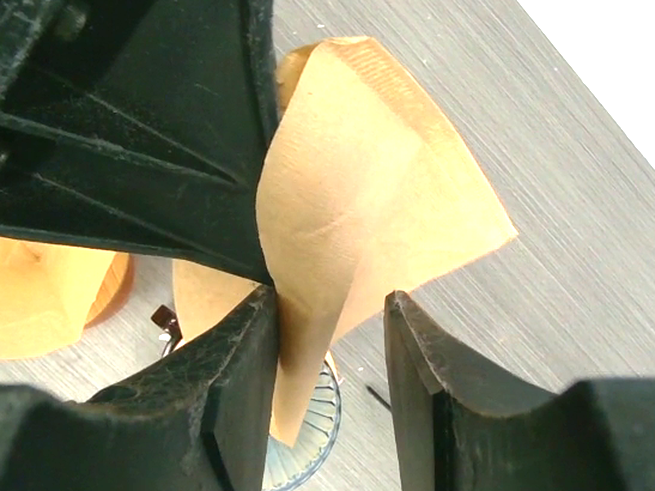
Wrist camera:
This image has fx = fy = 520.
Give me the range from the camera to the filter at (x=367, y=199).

11.9 cm

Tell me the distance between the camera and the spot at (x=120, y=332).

42.0 cm

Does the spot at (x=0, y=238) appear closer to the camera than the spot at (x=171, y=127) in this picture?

No

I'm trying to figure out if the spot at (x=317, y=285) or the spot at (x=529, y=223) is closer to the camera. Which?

The spot at (x=317, y=285)

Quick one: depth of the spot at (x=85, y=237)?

10.1 cm

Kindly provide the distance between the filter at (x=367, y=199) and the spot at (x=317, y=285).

2.6 cm

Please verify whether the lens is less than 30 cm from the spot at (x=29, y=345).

Yes

